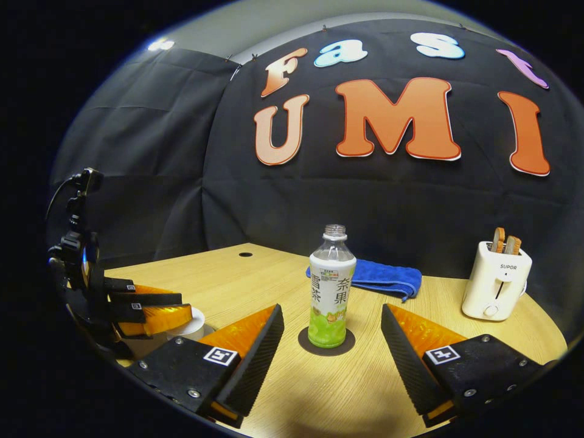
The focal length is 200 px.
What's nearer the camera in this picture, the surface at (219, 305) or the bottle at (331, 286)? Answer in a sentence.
Looking at the surface at (219, 305) and the bottle at (331, 286), what sits nearer the lens is the bottle at (331, 286).
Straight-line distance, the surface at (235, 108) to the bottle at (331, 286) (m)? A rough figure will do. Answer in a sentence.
The surface at (235, 108) and the bottle at (331, 286) sit about 1.03 m from each other.
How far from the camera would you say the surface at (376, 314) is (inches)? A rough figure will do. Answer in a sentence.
The surface at (376, 314) has a depth from the camera of 12 in.
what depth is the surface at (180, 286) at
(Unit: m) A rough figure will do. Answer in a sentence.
The camera sees the surface at (180, 286) at a depth of 0.42 m.
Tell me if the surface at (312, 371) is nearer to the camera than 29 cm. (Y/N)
Y
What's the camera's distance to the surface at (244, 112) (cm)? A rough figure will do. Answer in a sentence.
Seen from the camera, the surface at (244, 112) lies at a depth of 79 cm.
